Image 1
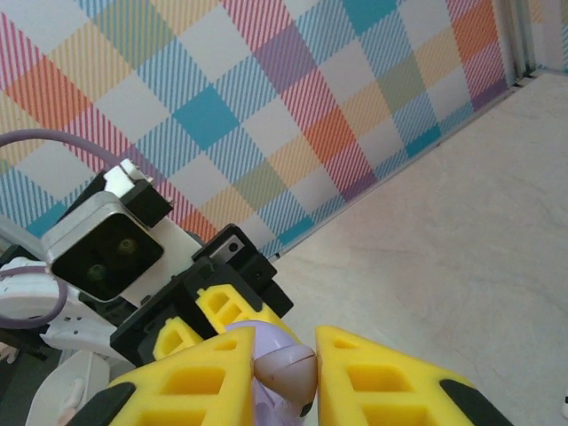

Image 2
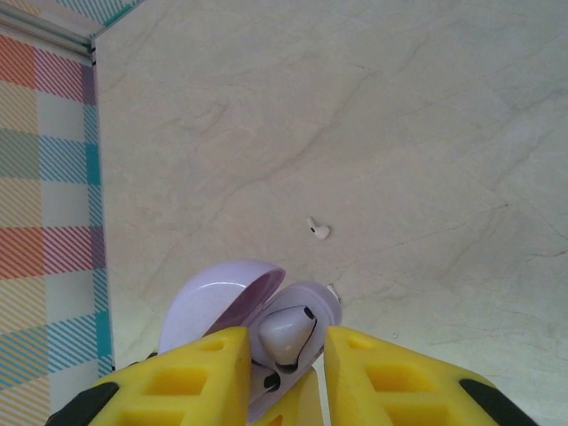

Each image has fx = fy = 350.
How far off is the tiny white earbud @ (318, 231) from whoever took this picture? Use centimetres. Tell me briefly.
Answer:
Somewhere near 39.1 cm.
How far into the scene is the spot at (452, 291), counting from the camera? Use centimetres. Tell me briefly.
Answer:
About 32.1 cm from the camera.
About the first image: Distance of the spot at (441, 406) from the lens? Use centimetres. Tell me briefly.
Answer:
5.5 cm.
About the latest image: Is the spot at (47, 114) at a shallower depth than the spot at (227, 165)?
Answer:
No.
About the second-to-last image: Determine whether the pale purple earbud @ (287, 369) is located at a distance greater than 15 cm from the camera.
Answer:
No.
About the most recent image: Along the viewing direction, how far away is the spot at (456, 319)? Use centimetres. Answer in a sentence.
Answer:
The camera is 31.9 cm from the spot at (456, 319).
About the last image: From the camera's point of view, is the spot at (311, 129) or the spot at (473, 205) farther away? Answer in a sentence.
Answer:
The spot at (311, 129) is deeper.
